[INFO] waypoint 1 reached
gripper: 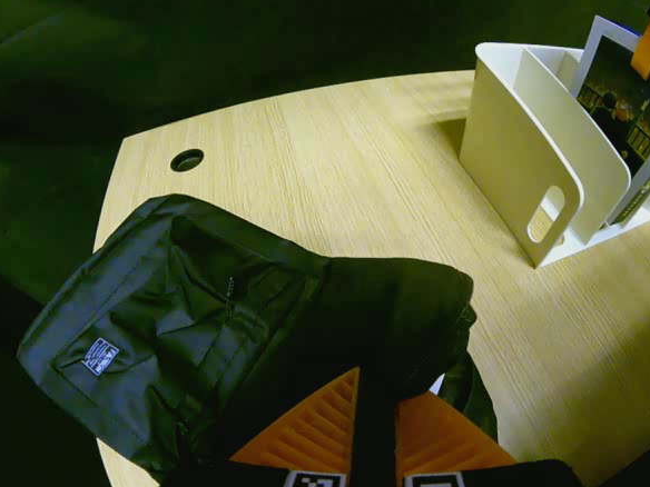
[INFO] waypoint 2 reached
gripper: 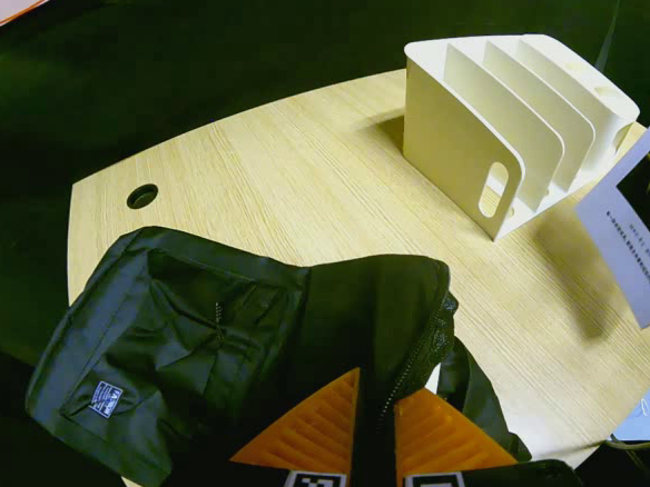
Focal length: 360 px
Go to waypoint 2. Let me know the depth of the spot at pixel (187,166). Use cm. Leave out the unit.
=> 56
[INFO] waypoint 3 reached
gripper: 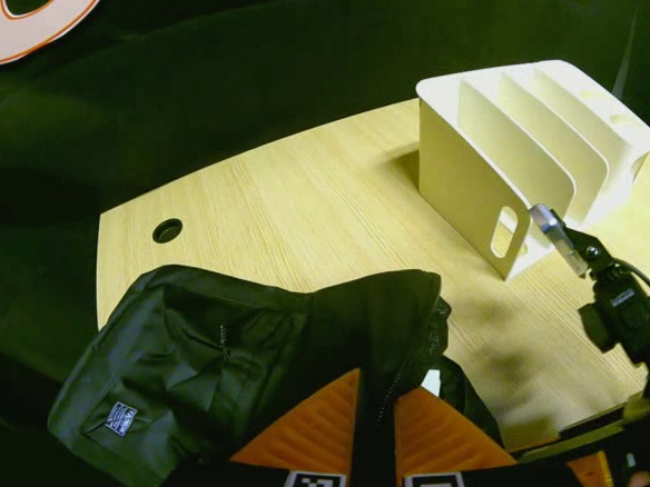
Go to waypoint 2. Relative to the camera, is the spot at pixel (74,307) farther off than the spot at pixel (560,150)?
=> No
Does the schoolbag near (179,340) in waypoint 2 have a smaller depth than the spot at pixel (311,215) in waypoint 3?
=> Yes
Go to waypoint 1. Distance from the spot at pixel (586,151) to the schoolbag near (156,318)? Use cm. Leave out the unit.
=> 50
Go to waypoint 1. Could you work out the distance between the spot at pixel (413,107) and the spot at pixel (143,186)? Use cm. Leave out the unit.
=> 48
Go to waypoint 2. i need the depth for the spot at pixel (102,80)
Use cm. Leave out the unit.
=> 42
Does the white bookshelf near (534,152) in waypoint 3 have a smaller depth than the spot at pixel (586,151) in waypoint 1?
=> No
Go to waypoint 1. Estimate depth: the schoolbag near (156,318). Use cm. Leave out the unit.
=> 30
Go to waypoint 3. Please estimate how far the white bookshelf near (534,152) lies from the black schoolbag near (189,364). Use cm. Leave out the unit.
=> 48
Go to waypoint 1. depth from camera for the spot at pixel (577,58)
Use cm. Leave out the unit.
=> 35
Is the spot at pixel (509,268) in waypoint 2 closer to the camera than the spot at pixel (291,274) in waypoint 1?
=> No
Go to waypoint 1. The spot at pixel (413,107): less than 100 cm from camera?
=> Yes
